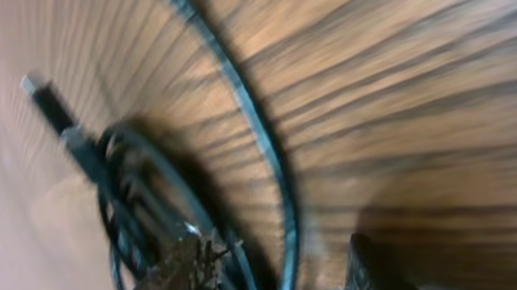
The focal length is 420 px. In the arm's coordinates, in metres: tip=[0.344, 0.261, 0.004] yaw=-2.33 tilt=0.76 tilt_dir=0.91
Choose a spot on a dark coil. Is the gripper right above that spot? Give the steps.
Dark coil: pixel (147, 209)
Going straight down, the gripper lands at: (327, 216)
Offset right in the image ~ -0.088 m
Offset up in the image ~ -0.051 m
Image right, in the arm's axes = (cos(yaw), sin(yaw)) = (cos(-2.33), sin(-2.33)) = (-0.688, -0.725)
Image up, in the arm's axes = (-sin(yaw), cos(yaw)) = (0.725, -0.688)
Move = offset right * image right + offset up * image up = -0.088 * (-0.688, -0.725) + (-0.051) * (0.725, -0.688) = (0.024, 0.099) m
Goal = tip + move = (0.344, 0.261) + (0.024, 0.099) = (0.368, 0.360) m
Distance to move = sqrt(0.024**2 + 0.099**2) = 0.102 m
Lined up (within 0.02 m)? 0.102 >= 0.02, so no
